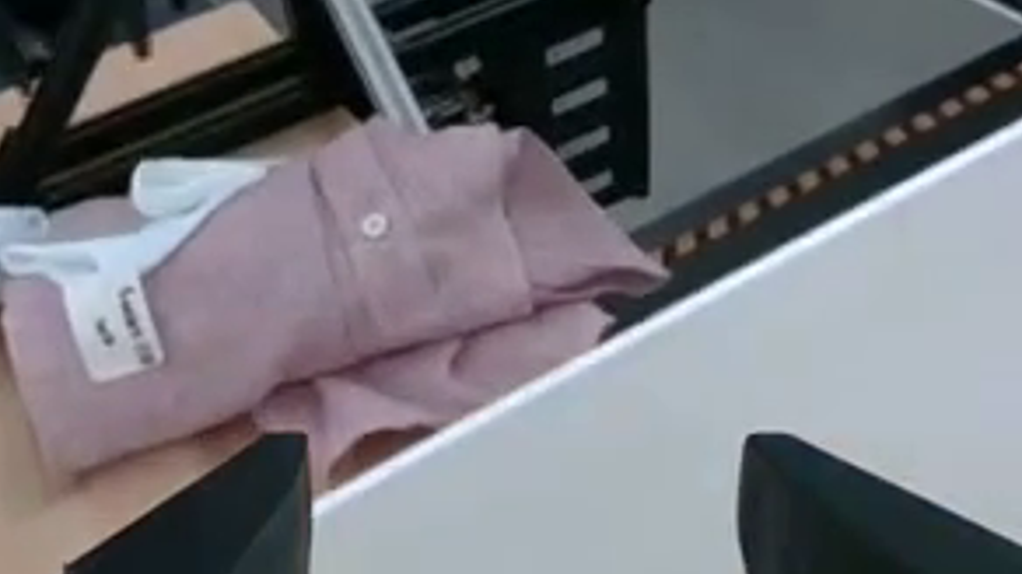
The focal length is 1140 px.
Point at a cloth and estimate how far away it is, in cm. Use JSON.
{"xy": [362, 299], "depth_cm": 52.0}
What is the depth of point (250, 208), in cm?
54.7
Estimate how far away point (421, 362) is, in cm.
52.9
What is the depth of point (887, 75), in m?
2.005
